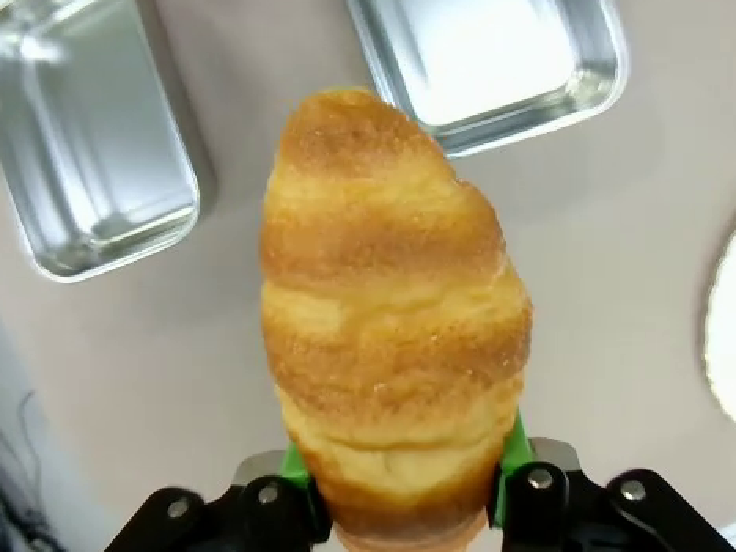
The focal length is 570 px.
Set the gripper width for the bread at <392, 332>: how wide is it?
Options: 2.1 inches | 1.3 inches

2.1 inches

